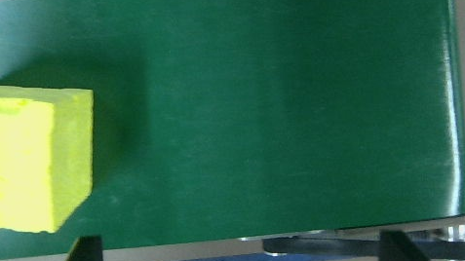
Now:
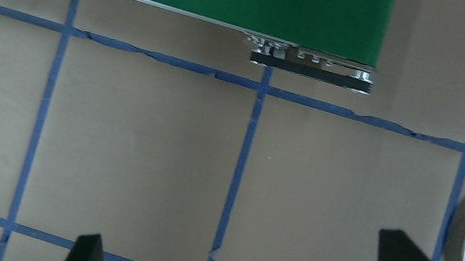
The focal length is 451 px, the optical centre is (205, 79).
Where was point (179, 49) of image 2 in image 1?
[153, 249]
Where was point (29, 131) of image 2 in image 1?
out of view
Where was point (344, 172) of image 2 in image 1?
out of view
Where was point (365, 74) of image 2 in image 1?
[461, 228]
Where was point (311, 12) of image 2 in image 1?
[334, 168]
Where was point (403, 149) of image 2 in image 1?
out of view
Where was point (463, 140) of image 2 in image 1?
out of view
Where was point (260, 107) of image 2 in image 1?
out of view
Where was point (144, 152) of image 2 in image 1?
out of view
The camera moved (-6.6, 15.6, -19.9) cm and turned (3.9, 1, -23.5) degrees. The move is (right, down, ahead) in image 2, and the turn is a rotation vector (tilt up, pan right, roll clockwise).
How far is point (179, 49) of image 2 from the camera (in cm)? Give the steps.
Same point in image 1: (153, 249)
Lens distortion: small
Corrected for the turn = (153, 249) rotated by (-3.9, -1, 23.5) degrees = (72, 247)
Disparity in y = 247 − 49 = 198 px
Pixels from centre = 247 − 79 = 168 px
Depth = (focal length × move down − pixels from centre × move ahead) ÷ disparity = (451 × 15.6 − 168 × (-19.9)) ÷ 198 = (7035.6 − (-3343.2)) ÷ 198 = 10378.8 ÷ 198 = 52.4 cm
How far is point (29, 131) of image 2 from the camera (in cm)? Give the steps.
Same point in image 1: out of view, so can't triangulate
Depth ≈ 53.3 cm
